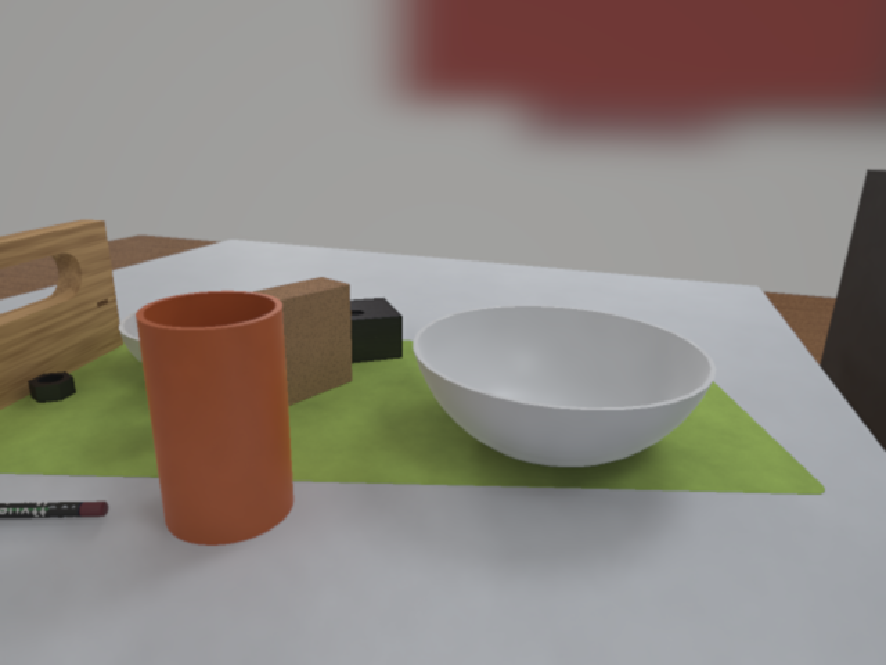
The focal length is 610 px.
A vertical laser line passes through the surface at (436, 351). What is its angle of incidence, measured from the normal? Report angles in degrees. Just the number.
65
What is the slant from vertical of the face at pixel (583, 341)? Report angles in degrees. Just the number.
27
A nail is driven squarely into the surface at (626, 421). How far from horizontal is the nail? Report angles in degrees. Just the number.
18
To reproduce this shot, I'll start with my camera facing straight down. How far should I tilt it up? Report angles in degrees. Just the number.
71
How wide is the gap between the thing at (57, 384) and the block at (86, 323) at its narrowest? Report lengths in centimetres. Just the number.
0.5
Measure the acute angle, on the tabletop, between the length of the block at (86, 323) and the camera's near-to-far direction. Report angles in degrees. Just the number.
7
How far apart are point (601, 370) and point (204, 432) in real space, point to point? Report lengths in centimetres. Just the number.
29.8
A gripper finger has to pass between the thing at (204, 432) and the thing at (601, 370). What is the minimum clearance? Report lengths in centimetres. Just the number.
8.2
